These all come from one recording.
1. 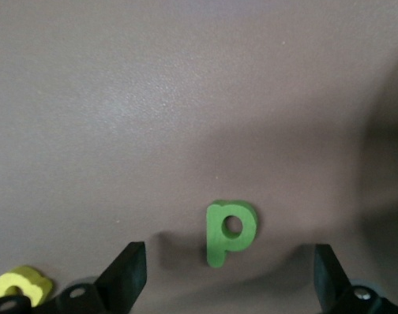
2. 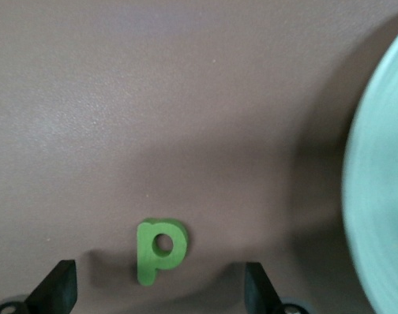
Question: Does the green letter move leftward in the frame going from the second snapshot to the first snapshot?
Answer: no

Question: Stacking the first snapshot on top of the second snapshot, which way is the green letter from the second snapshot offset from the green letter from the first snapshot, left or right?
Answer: left

